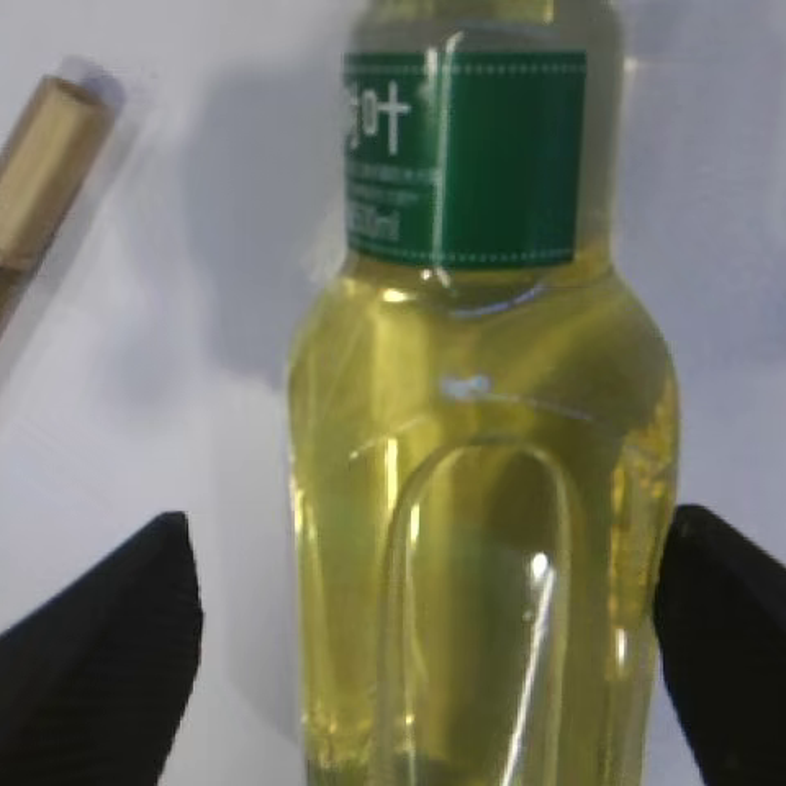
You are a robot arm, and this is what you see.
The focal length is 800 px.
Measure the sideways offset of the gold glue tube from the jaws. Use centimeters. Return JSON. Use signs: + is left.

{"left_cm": 7}

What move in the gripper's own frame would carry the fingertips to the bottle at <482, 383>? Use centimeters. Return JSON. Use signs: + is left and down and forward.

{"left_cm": -1, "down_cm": -3, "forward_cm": 0}

